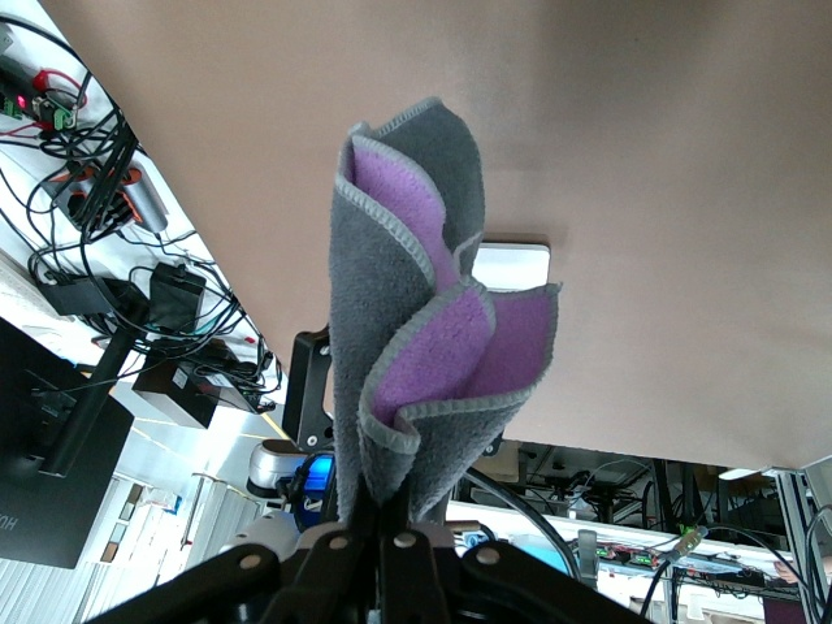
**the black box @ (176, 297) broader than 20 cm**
No.

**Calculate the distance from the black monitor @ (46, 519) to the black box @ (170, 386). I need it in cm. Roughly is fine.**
About 32 cm.

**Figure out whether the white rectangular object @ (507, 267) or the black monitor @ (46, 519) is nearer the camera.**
The white rectangular object.

